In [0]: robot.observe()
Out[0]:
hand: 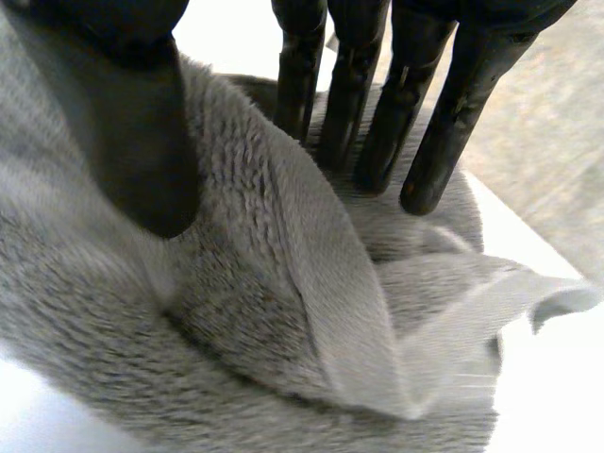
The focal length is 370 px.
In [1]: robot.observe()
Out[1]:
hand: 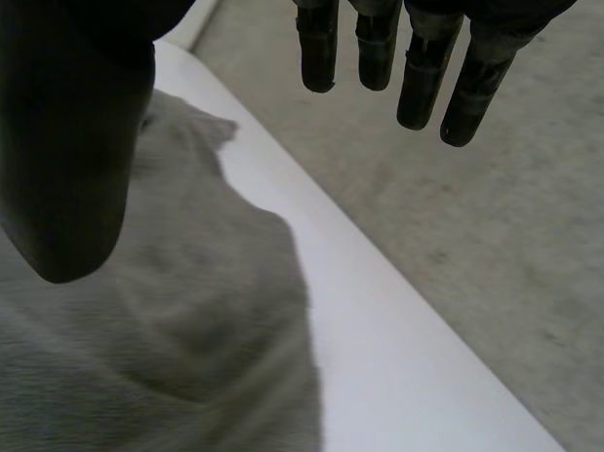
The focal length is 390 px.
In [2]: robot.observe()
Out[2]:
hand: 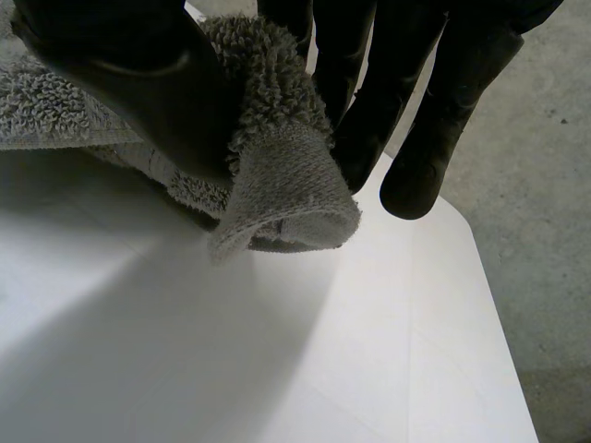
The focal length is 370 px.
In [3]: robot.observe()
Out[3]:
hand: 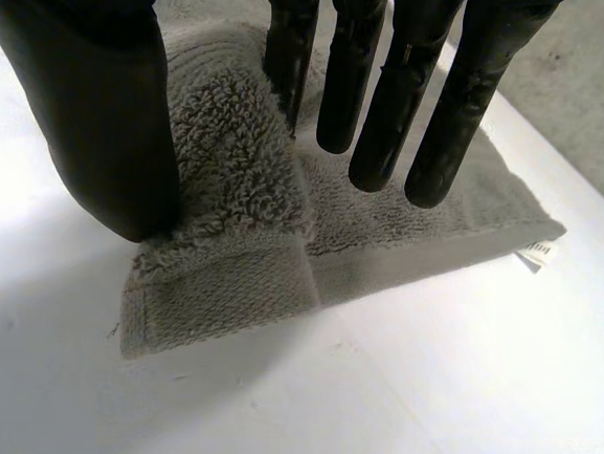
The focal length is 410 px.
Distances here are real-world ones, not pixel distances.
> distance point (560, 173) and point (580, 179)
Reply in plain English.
Straight-line distance, point (560, 173) to point (580, 179): 44mm.
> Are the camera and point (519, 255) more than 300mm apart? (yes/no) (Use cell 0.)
yes
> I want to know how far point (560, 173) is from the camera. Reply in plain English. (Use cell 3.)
From the look of it, point (560, 173) is 533mm from the camera.
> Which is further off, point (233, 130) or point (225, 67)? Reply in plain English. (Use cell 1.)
Depth comparison of point (233, 130) and point (225, 67): the farther is point (225, 67).
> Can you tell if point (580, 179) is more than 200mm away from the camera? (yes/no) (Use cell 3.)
yes
